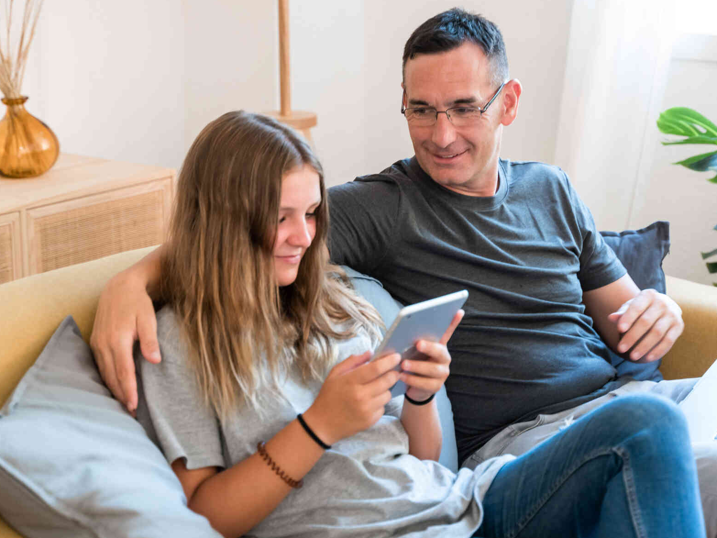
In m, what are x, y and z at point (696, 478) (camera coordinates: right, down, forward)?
(0.43, 0.26, 1.06)

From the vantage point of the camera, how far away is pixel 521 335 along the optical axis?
160 centimetres

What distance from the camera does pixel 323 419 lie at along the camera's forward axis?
3.60 ft

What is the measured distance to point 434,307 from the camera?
1.05m

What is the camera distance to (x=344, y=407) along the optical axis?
3.57 ft

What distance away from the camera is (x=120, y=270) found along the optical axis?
1406 millimetres

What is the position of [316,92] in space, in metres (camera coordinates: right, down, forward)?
(-0.17, -0.70, 3.38)

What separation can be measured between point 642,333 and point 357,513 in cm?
76

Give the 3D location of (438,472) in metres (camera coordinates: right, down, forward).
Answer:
(0.12, 0.30, 1.25)

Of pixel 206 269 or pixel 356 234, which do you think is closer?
pixel 206 269

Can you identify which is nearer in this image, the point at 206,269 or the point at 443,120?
the point at 206,269

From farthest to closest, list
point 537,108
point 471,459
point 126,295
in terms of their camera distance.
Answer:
point 537,108 > point 471,459 > point 126,295

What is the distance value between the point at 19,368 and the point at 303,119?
1804mm

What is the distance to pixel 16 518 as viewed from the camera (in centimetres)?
98

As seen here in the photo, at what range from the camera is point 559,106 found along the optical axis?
2.93 m

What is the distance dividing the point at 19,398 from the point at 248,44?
2323mm

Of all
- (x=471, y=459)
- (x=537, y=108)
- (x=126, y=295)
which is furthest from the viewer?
(x=537, y=108)

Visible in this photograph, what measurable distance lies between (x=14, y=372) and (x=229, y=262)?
1.06ft

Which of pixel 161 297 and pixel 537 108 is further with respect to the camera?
pixel 537 108

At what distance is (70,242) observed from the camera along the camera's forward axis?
2290 mm

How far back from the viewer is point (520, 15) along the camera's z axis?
116 inches

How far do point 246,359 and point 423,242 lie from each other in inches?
22.2

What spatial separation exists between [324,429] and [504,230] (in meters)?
0.74
